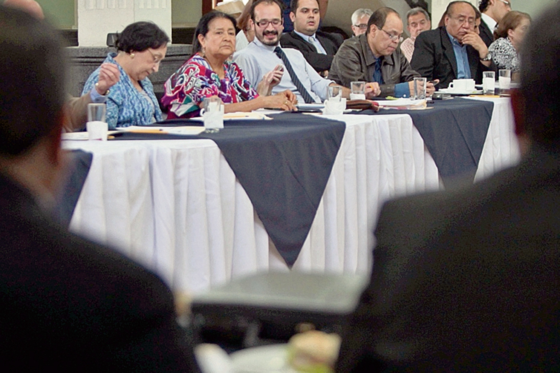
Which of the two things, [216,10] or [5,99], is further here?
[216,10]

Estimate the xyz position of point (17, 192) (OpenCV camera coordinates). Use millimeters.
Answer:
(-209, 5, 1272)

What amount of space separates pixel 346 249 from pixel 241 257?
1118 mm

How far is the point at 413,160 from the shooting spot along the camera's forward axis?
7.25 metres

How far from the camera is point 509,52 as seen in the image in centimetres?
1189

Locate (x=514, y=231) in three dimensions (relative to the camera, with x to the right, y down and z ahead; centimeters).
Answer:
(20, 4, 133)

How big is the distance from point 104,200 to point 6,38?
295cm

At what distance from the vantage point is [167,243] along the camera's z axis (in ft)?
15.0

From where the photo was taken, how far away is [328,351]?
4.97ft

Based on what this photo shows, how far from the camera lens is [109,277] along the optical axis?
1222 millimetres

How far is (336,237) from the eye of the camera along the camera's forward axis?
594 centimetres

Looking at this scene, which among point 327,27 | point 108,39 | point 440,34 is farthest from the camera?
point 327,27

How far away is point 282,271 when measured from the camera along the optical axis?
1902 millimetres

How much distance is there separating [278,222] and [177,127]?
573mm

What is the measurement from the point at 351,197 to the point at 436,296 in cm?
485

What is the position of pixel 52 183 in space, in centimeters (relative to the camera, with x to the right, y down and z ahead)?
(-21, 0, 146)

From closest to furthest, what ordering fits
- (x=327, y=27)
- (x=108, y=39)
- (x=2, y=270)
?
(x=2, y=270), (x=108, y=39), (x=327, y=27)

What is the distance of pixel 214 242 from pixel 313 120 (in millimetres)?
1485

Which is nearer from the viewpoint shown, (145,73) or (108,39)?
(145,73)

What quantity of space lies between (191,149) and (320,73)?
770cm

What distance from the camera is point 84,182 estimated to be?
4.10 meters

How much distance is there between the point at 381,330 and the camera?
1.41m
